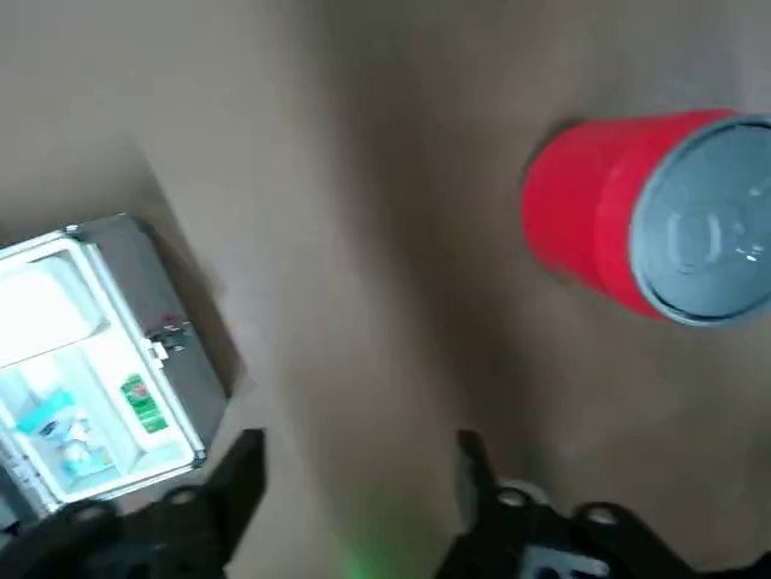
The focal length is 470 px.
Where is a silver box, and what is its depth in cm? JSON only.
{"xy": [90, 362], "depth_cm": 44.3}
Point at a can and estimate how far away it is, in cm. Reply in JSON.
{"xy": [602, 228], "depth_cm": 37.9}
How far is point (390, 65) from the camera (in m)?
0.487
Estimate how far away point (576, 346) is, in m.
0.606
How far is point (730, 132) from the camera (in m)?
0.336
